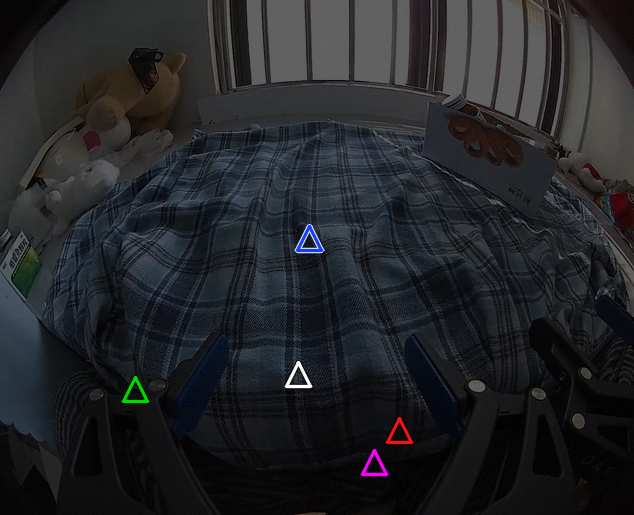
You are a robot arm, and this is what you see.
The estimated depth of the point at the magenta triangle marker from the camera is 11.0 cm.
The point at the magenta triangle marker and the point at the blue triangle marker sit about 16.9 cm from each other.
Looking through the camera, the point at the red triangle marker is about 10.2 cm away.
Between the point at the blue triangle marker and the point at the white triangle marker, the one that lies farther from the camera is the point at the blue triangle marker.
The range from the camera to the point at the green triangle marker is 10.9 cm.
